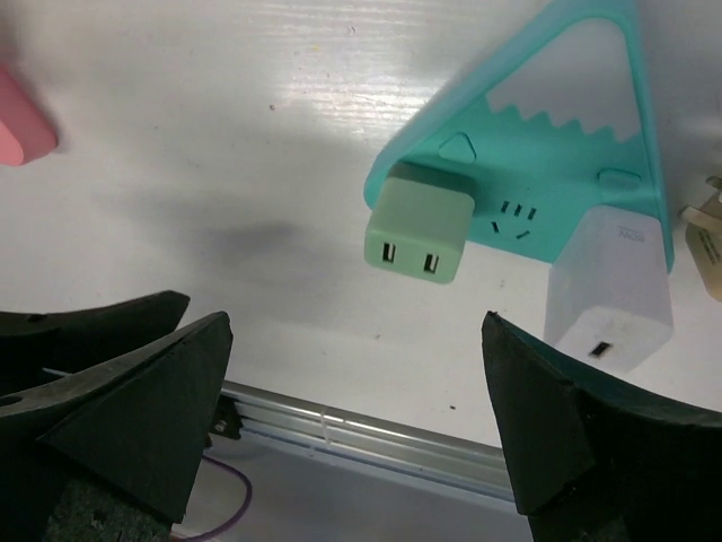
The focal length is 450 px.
Operator: Relative to my fingertips, how far to the side is the teal triangular plastic power strip at pixel [539, 174]? Reply in plain English.
Robot: Maybe 0.076m right.
Operator: my fingertips and the white adapter block at pixel [610, 321], less than 0.2m apart?
Robot: yep
Operator: How far is the small pale green square plug at pixel [420, 223] from my fingertips? Reply in plain English.
Robot: 0.054m from the fingertips.
Operator: Let me know the depth of the teal triangular plastic power strip at pixel [539, 174]. Reply in plain English.
Robot: About 0.185m.
